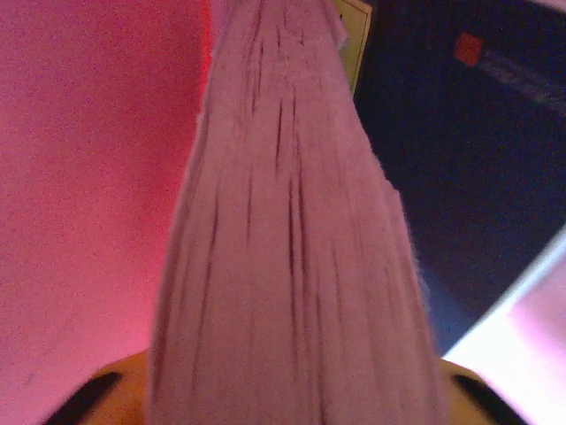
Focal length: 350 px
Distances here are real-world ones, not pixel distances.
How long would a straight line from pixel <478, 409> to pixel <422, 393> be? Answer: 8 mm
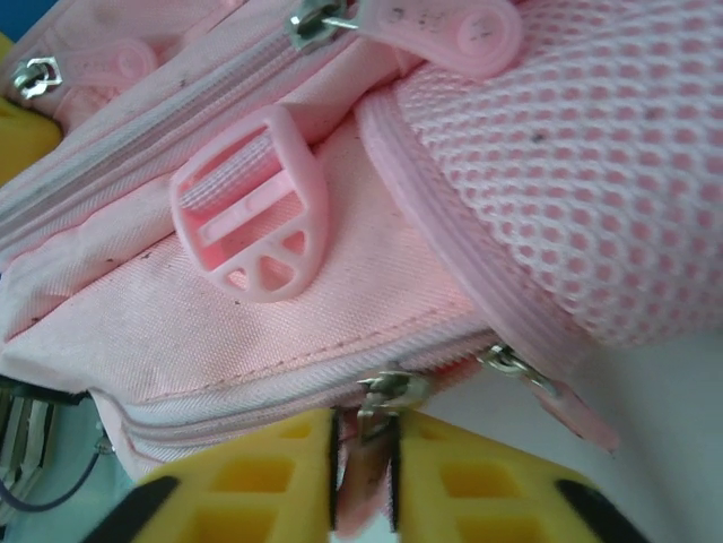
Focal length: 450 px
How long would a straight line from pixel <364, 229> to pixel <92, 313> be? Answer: 80 mm
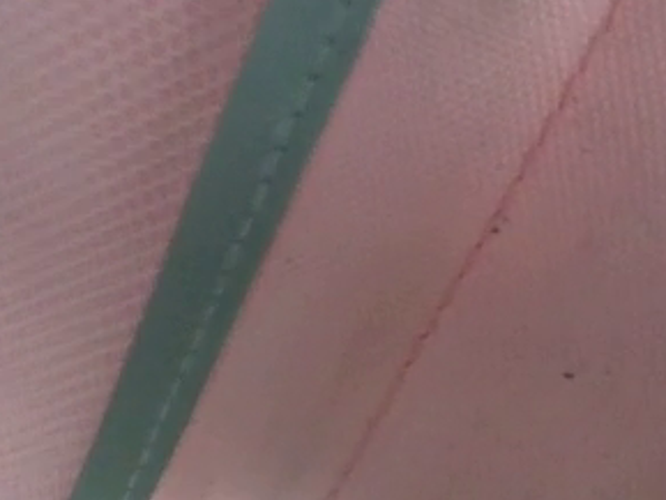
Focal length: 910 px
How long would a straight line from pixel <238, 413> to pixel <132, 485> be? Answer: 19 mm
